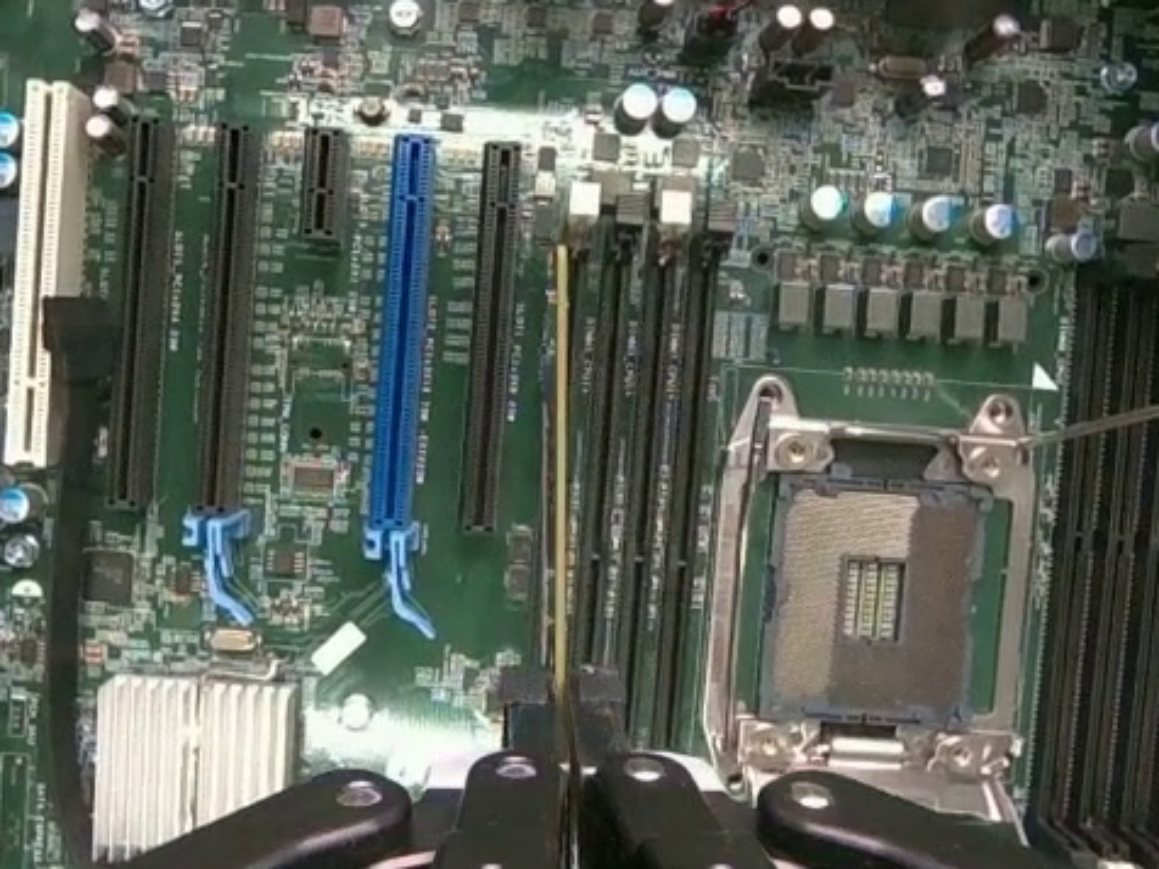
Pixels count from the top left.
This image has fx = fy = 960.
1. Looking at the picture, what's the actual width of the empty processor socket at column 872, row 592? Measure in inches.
I'd say 2 in.
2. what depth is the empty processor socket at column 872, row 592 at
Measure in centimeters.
I'd estimate 23 cm.
